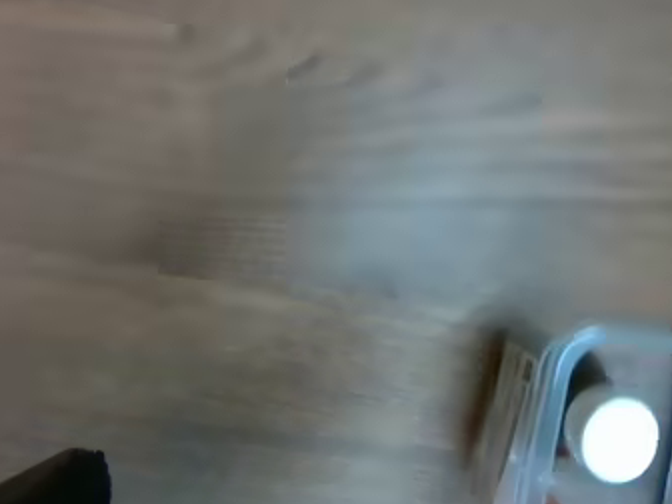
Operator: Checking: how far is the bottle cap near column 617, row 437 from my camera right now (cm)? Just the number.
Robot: 22.3
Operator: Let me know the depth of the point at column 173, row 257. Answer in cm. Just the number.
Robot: 33.0
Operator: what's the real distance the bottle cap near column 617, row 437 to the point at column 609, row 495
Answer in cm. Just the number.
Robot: 14.6
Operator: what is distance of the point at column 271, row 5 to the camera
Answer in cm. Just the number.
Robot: 33.0
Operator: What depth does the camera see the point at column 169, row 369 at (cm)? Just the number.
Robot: 33.2
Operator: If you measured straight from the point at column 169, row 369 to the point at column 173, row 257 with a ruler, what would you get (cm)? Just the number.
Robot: 5.5
